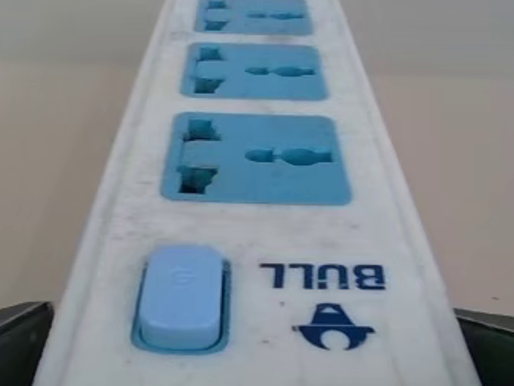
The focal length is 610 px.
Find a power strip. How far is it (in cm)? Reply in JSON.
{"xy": [254, 363], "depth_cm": 7.4}
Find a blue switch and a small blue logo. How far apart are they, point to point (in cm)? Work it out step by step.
Blue switch: at (181, 317), depth: about 7.5 cm
Small blue logo: at (329, 317), depth: about 7.9 cm
Offset across the image: about 1.9 cm
Depth offset = 7.9 - 7.5 = 0.4 cm
Straight-line distance = sqrt(offset across the image^2 + depth offset^2) = sqrt(1.9^2 + 0.4^2) = 1.9 cm
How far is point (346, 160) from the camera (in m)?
0.11
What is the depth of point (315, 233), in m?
0.09
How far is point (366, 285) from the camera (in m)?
0.08
